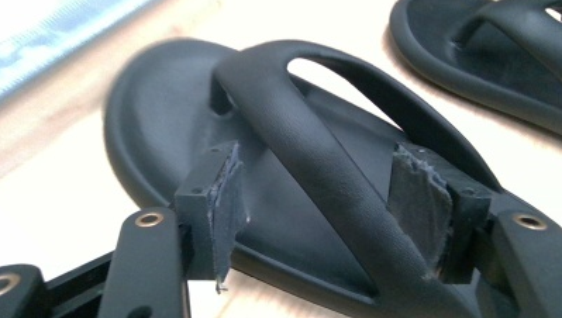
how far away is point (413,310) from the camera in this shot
About 12.8 cm.

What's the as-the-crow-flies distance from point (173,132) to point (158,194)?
About 3.4 cm.

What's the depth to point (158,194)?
About 14.4 cm.

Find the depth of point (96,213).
About 15.2 cm.

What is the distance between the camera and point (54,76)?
About 17.8 cm.

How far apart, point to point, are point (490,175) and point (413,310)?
About 9.2 cm.

